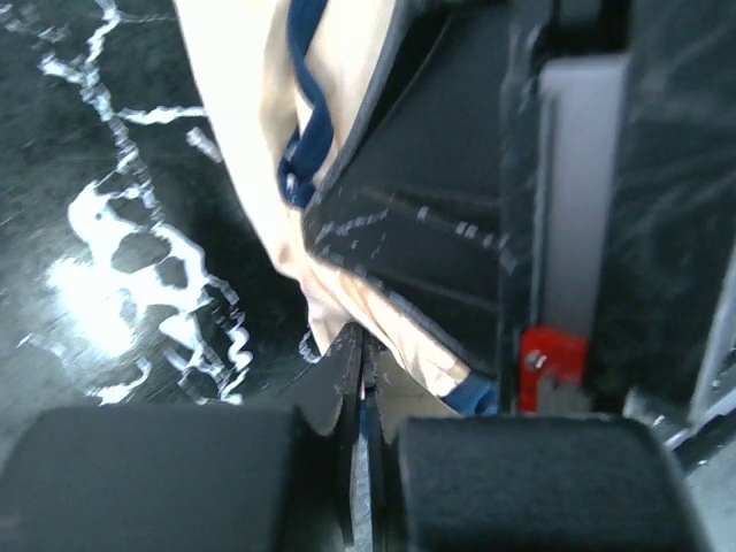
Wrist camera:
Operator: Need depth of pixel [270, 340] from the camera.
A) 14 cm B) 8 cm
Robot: A
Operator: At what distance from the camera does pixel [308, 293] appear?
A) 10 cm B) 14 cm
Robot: B
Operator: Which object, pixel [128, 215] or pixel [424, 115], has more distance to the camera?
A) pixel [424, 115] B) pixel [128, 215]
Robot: B
